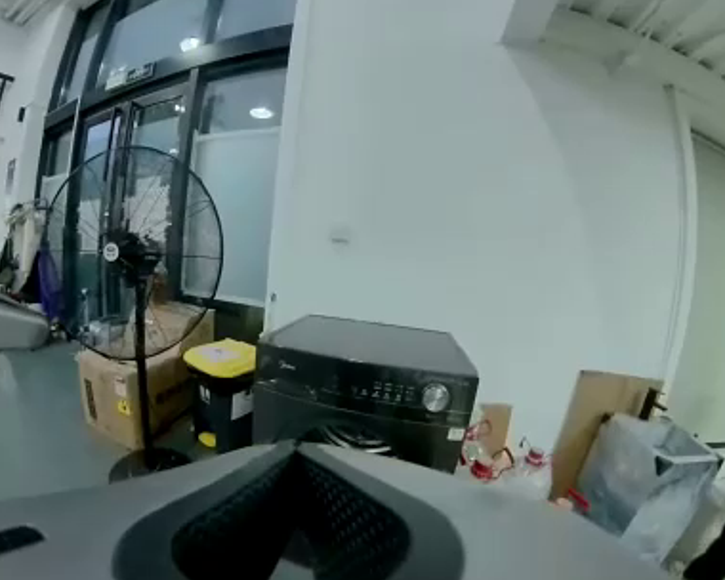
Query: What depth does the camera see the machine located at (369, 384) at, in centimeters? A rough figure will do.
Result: 70
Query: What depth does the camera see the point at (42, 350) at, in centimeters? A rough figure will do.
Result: 179
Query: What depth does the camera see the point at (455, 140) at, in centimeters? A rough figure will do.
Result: 135
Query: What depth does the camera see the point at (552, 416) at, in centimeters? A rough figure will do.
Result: 138
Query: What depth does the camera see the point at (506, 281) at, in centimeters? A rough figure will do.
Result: 137
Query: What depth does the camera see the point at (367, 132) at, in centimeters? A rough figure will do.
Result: 140
